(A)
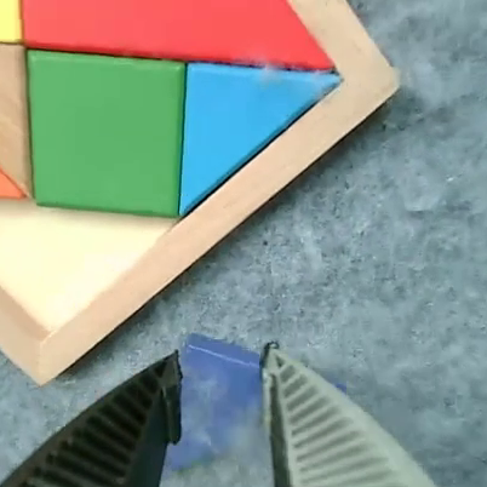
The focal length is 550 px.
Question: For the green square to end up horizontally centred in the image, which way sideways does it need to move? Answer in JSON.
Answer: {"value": "right"}

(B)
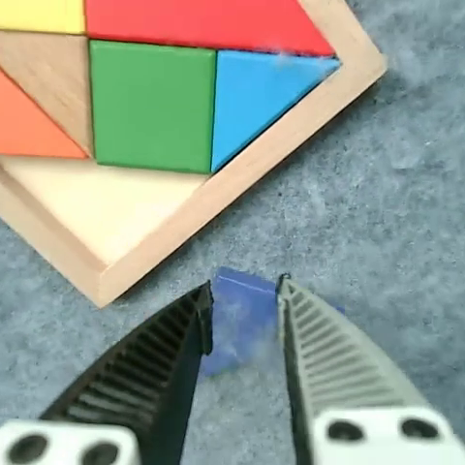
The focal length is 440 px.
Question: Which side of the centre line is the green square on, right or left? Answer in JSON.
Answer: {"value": "left"}

